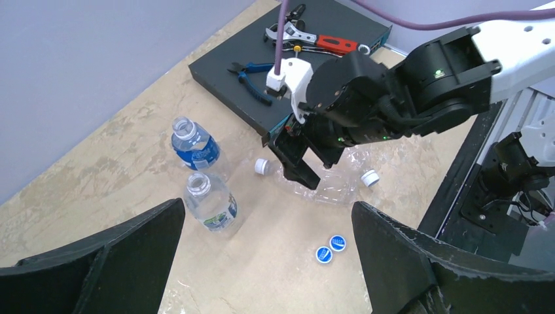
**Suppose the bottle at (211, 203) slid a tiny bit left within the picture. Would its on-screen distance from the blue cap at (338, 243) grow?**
yes

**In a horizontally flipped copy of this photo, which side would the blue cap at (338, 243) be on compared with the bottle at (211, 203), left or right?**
left

